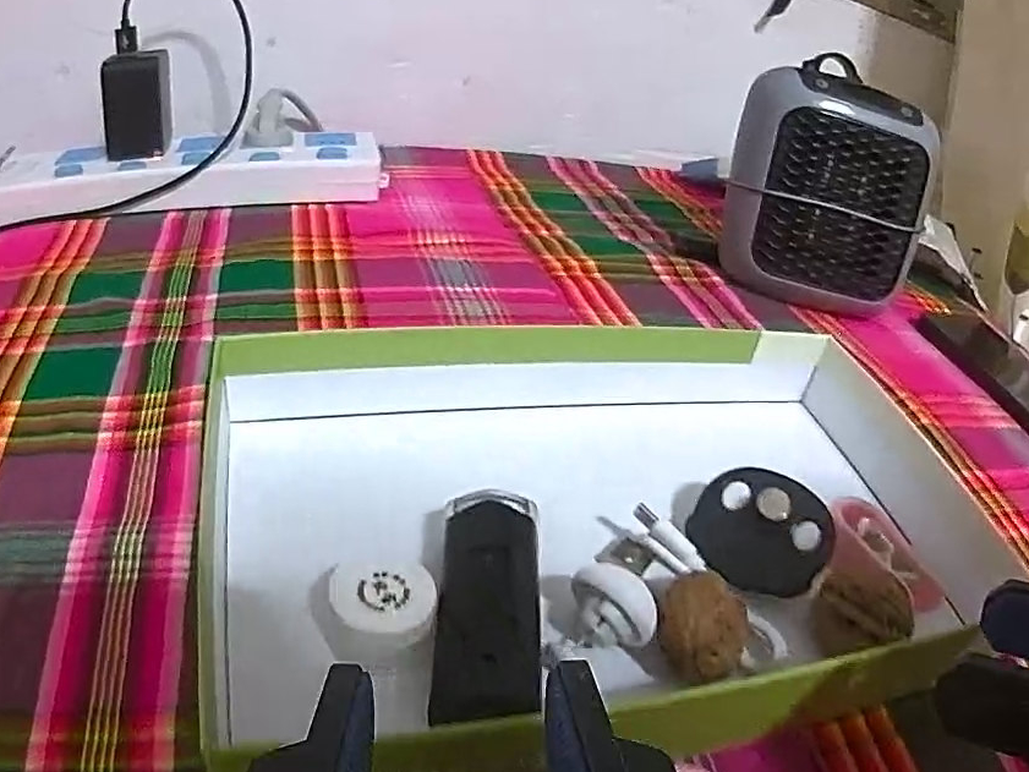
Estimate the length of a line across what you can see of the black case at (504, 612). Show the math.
True span ≈ 2.5 cm
Edges: (437, 607), (541, 615)
Span in the image = √((541 - 437)² + (615 - 607)²) = 104 px
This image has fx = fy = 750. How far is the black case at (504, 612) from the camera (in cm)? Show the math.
Distance from the camera = focal length · true span / span in the image = 750 · 2.5 / 104 = 18.0 cm
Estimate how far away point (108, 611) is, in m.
0.19
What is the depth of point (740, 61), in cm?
52.5
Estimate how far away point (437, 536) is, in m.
0.23
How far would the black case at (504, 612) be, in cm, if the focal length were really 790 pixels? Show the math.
Distance from the camera = focal length · true span / span in the image = 790 · 2.5 / 104 = 19.0 cm
